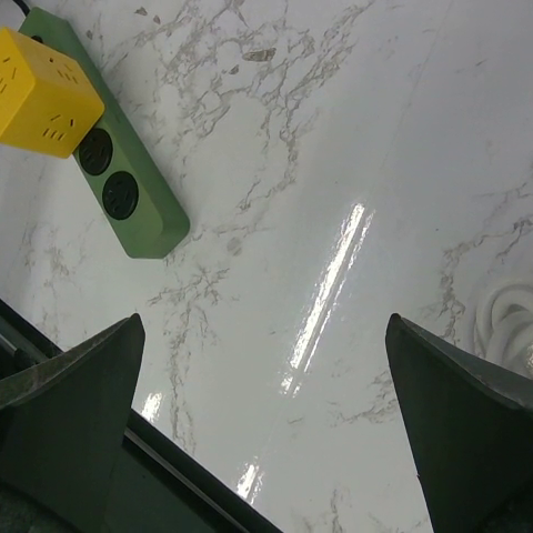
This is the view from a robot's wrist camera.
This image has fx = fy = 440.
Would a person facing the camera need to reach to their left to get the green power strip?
no
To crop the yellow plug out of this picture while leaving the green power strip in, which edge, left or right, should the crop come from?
left
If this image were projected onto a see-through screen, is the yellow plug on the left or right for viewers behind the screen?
right
